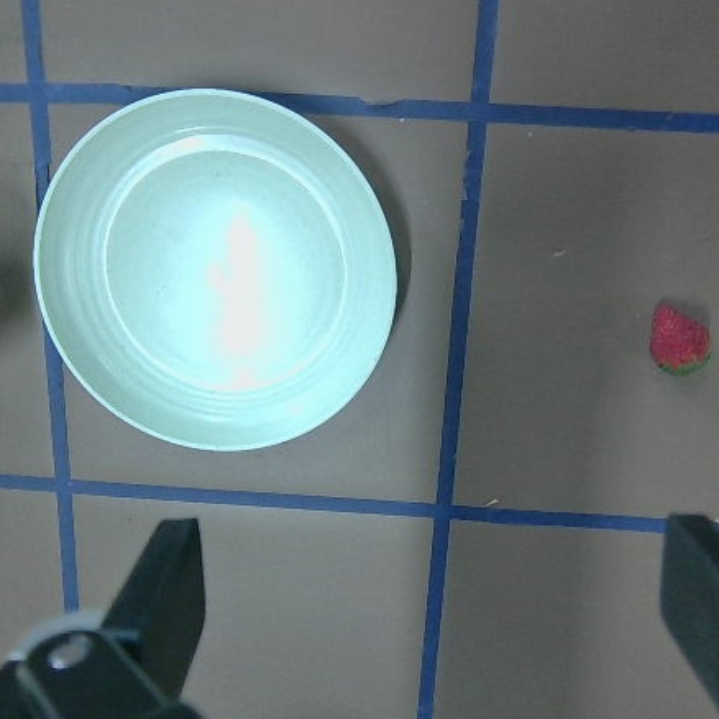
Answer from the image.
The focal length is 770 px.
- If the two vertical halves of the frame changed places, would the part of the plate seen at (x=215, y=260) be found to the right of the centre line?
1) yes
2) no
- 1
- To move the plate seen at (x=215, y=260) toward the middle of the image, do I slide it right or left?
1) left
2) right
- 2
